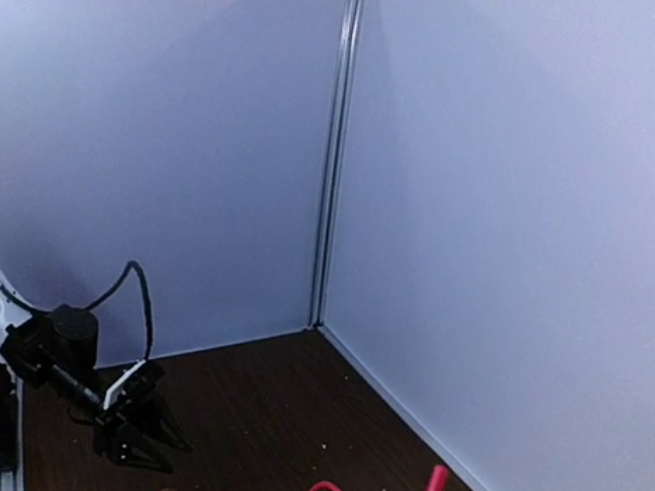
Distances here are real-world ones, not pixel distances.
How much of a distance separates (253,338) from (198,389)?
261 mm

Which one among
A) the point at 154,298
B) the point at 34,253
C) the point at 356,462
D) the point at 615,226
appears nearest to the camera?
the point at 615,226

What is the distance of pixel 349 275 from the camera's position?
1.07 m

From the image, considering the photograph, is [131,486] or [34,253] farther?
[34,253]

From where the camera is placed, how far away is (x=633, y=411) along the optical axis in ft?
1.60

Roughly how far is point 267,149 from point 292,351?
0.45m

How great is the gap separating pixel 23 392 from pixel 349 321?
0.74m

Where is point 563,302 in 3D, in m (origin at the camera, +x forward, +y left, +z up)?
(0.587, -0.318, -0.075)

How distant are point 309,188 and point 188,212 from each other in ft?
0.92

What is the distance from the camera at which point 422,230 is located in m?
0.84

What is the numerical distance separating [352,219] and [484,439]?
54.0 cm

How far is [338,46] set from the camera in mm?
977

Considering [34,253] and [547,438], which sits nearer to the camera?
[547,438]

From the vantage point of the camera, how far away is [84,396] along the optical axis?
0.51 metres

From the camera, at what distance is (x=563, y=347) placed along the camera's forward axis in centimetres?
58.8

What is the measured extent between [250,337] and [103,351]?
0.36 meters

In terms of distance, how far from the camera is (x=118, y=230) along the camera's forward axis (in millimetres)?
895

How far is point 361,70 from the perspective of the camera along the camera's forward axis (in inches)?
37.92

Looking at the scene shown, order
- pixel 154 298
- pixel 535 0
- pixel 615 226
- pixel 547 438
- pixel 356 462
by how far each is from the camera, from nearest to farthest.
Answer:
pixel 615 226
pixel 535 0
pixel 547 438
pixel 356 462
pixel 154 298

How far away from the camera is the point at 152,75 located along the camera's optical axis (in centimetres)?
81.6

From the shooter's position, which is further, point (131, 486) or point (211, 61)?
point (211, 61)

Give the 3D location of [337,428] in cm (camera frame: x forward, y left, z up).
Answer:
(84.0, -1.4, -33.9)

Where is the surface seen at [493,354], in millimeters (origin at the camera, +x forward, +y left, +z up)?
(708, -260, -171)
